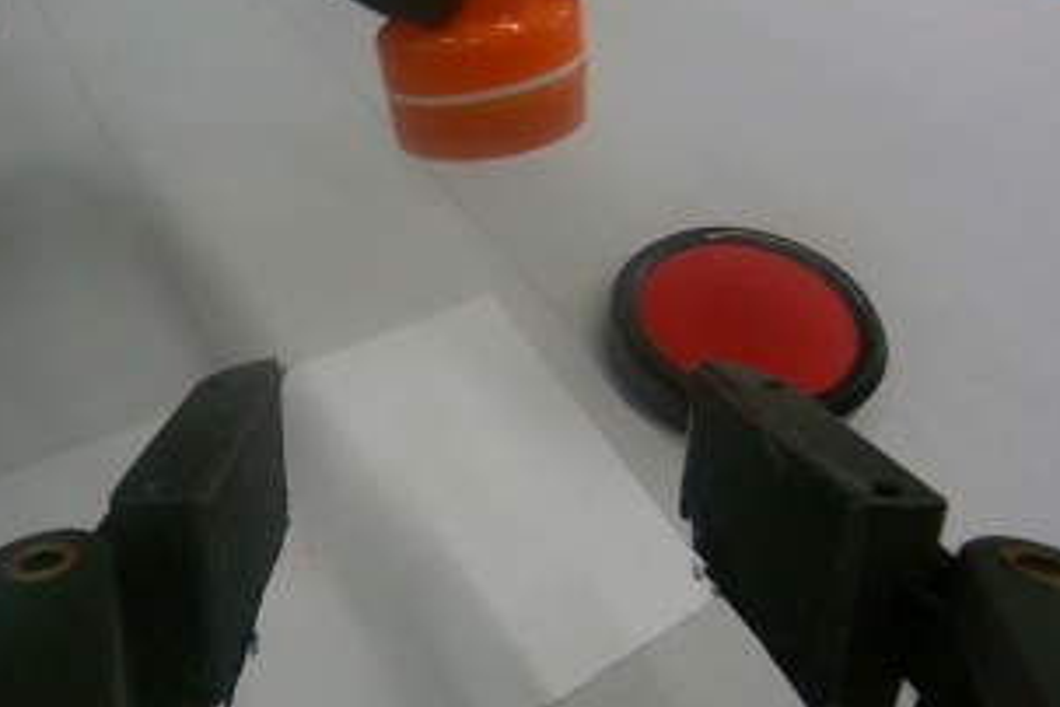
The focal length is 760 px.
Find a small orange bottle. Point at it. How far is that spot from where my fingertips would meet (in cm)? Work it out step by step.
Where the fingertips would meet: at (478, 418), depth ≈ 11.2 cm
Small orange bottle: at (484, 78), depth ≈ 9.6 cm
Ahead = object depth − fingertip depth = 9.6 − 11.2 = -1.6 cm
Right of the fingertips ≈ -0.1 cm
Down from the fingertips ≈ -4.4 cm
Total distance = √(ahead² + right² + down²) = √((-1.6)² + (-0.1)² + (-4.4)²) = 4.7 cm
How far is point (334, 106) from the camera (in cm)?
28.3
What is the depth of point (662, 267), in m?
0.209
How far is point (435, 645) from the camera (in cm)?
15.9
